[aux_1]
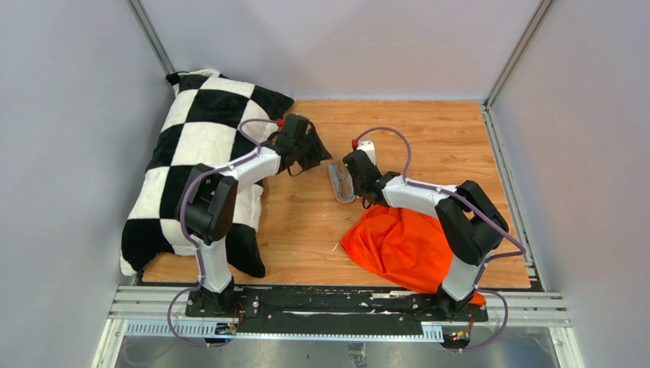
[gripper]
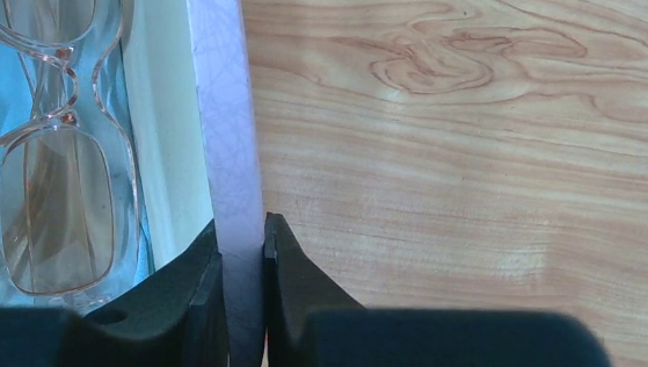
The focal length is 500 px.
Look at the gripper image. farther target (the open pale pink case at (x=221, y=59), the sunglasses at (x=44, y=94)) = the sunglasses
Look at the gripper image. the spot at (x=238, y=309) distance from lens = 4 inches
